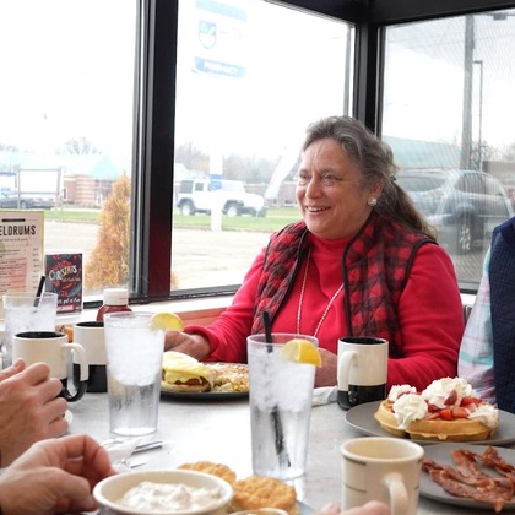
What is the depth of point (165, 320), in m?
1.376
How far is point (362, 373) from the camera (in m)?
1.593
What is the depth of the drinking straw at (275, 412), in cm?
116.7
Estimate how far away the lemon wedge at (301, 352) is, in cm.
114.7
